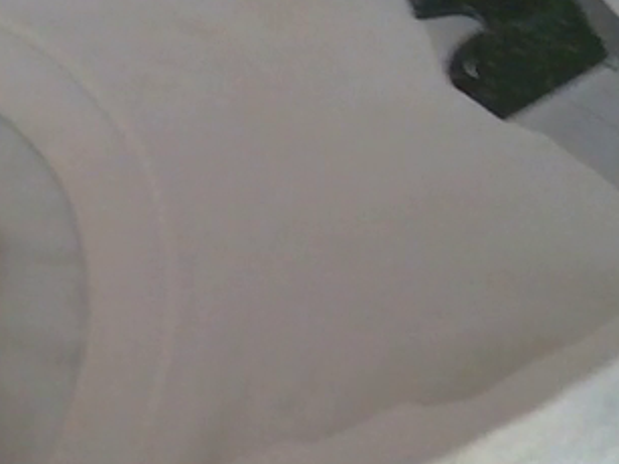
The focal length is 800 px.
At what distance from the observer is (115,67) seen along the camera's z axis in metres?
0.226

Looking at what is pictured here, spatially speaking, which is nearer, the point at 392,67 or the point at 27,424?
the point at 27,424

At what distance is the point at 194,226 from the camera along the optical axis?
21.7 cm

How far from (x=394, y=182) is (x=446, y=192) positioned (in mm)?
14

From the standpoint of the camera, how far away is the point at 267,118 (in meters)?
0.224

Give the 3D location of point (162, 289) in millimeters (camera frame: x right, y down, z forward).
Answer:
(-40, 16, 214)

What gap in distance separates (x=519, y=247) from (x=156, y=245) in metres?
0.096

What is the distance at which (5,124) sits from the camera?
222 millimetres

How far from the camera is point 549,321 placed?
0.215 m

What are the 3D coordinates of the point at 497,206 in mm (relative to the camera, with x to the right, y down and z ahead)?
(49, -6, 221)

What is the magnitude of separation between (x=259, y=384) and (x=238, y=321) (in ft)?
0.058

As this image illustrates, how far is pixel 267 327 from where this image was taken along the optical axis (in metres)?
0.212

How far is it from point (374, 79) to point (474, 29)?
0.100 ft

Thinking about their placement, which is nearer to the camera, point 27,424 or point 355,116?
point 27,424

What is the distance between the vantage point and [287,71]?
22.7 cm

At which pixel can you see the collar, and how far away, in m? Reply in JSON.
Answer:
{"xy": [126, 220], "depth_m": 0.217}

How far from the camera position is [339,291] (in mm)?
215
